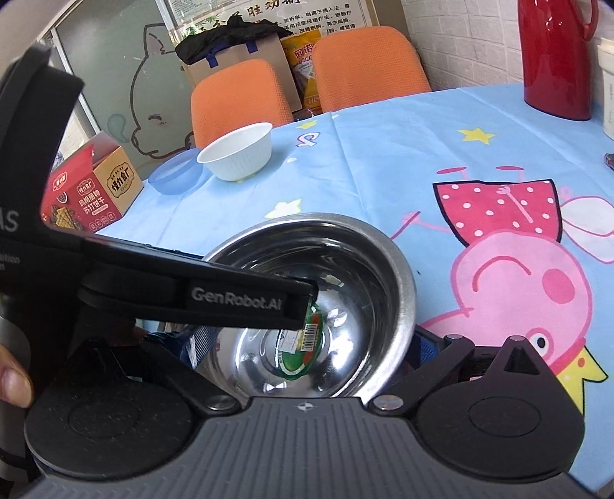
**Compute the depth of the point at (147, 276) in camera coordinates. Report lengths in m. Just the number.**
0.074

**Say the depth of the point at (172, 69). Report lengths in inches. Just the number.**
45.7

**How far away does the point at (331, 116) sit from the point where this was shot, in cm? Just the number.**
46.4

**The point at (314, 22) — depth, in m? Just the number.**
1.008

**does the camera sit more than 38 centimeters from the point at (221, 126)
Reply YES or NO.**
YES

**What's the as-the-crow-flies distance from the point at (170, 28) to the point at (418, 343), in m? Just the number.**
1.594

